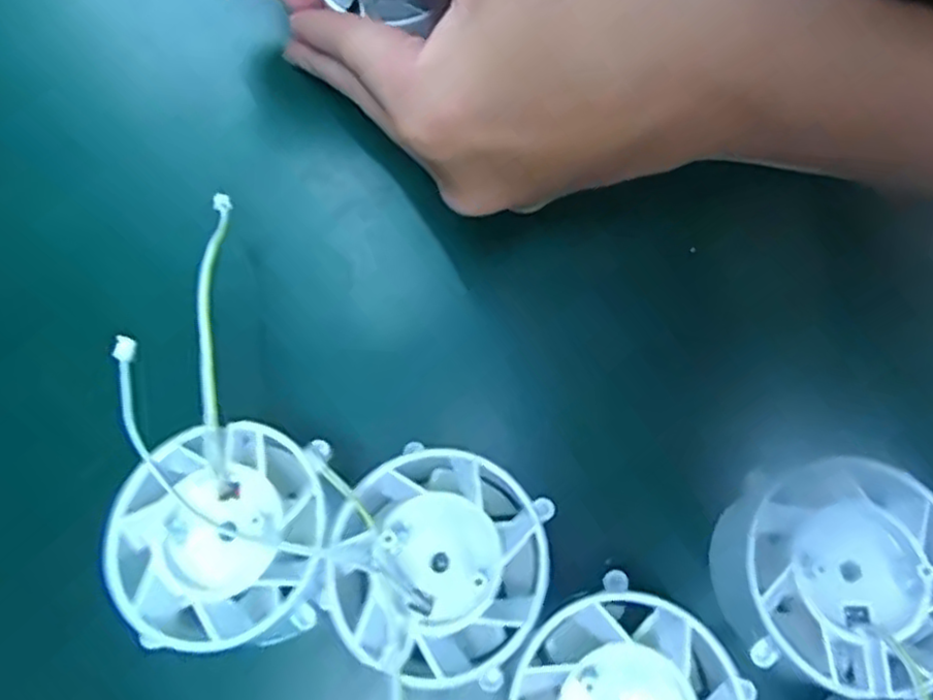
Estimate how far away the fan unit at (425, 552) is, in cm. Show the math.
Opposite edges: (437, 447), (437, 690)
Physical span ~ 5.7 cm
Span in pixels = 690 - 447 = 243 px
Focal length ~ 730 px
Depth = focal length * physical span / span in pixels = 730 * 5.7 / 243 = 17.1 cm
